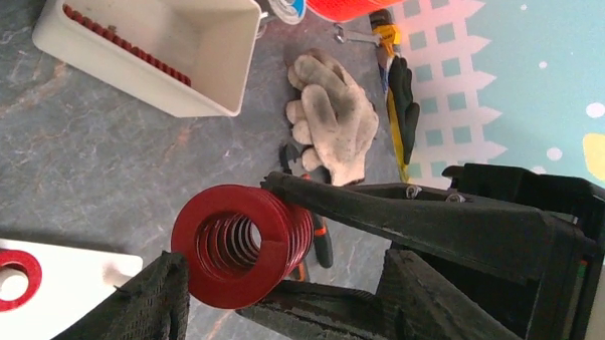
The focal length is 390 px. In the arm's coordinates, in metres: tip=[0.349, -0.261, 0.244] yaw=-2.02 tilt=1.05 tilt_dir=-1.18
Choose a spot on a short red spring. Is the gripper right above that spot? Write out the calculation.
Short red spring: pixel (235, 269)
Spot straight below the gripper: (273, 288)
Error right in the picture: about -0.003 m
Error up in the picture: about 0.004 m
Picture right, in the arm's axes = (cos(yaw), sin(yaw)) = (cos(-2.02), sin(-2.02)) = (-0.434, -0.901)
Picture up, in the arm's axes = (-sin(yaw), cos(yaw)) = (0.901, -0.434)
Move = error right * picture right + error up * picture up = -0.003 * (-0.434, -0.901) + 0.004 * (0.901, -0.434) = (0.005, 0.001) m
Goal = tip + move = (0.349, -0.261) + (0.005, 0.001) = (0.354, -0.260) m
Distance to move = sqrt(0.005^2 + 0.001^2) = 0.005 m
Lined up (within 0.02 m)? 0.005 < 0.02, so yes
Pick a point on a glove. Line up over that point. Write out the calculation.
Glove: pixel (334, 118)
Spot straight below the gripper: (273, 288)
Error right in the picture: about 0.290 m
Error up in the picture: about 0.165 m
Picture right, in the arm's axes = (cos(yaw), sin(yaw)) = (cos(-2.02), sin(-2.02)) = (-0.434, -0.901)
Picture up, in the arm's axes = (-sin(yaw), cos(yaw)) = (0.901, -0.434)
Move = error right * picture right + error up * picture up = 0.290 * (-0.434, -0.901) + 0.165 * (0.901, -0.434) = (0.023, -0.333) m
Goal = tip + move = (0.349, -0.261) + (0.023, -0.333) = (0.372, -0.594) m
Distance to move = sqrt(0.023^2 + (-0.333)^2) = 0.334 m
Already lined up (within 0.02 m)? 0.334 >= 0.02, so no
